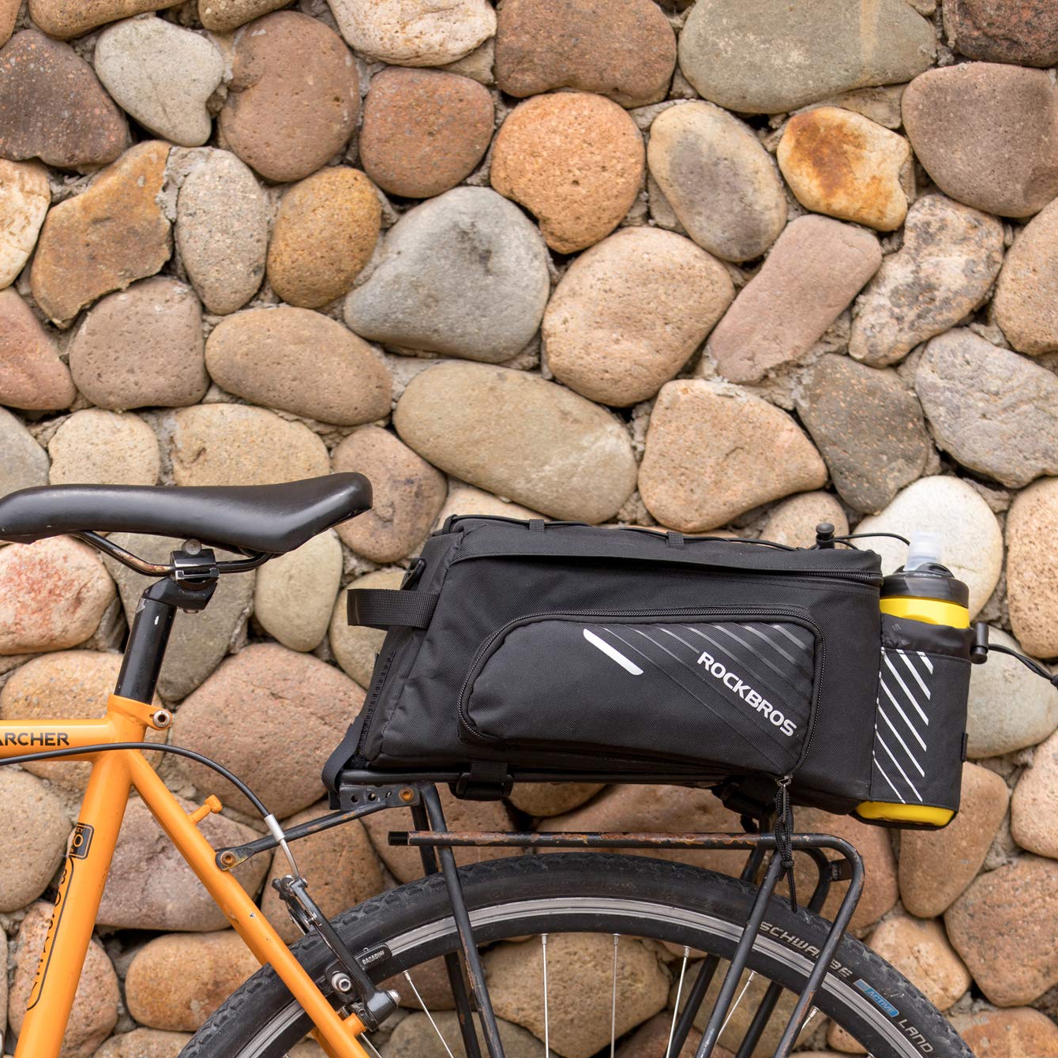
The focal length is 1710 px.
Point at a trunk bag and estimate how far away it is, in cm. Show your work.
Position in the image: (629, 663)
Endpoints: (381, 654), (962, 688)
Span in the image = sqrt((962 - 381)^2 + (688 - 654)^2) = 582 px
Actual span ≈ 39.0 cm
Distance from the camera = focal length * actual span / span in the image = 1710 * 39.0 / 582 = 114.6 cm
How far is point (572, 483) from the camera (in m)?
1.35
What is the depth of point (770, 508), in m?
1.37
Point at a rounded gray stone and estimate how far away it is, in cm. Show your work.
Position in the image: (457, 279)
Endpoints: (343, 317), (543, 249)
Span in the image = sqrt((543 - 343)^2 + (317 - 249)^2) = 211 px
Actual span ≈ 16.4 cm
Distance from the camera = focal length * actual span / span in the image = 1710 * 16.4 / 211 = 132.9 cm
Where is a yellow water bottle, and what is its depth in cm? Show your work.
Position in the image: (921, 606)
Endpoints: (906, 824), (928, 530)
Span in the image = sqrt((928 - 906)^2 + (824 - 530)^2) = 295 px
Actual span ≈ 21.0 cm
Distance from the camera = focal length * actual span / span in the image = 1710 * 21.0 / 295 = 121.7 cm
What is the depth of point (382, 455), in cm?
134.1
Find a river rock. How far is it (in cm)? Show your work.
Position in the image: (529, 427)
Endpoints: (403, 395), (635, 485)
Span in the image = sqrt((635 - 403)^2 + (485 - 395)^2) = 249 px
Actual span ≈ 19.6 cm
Distance from the camera = focal length * actual span / span in the image = 1710 * 19.6 / 249 = 134.6 cm
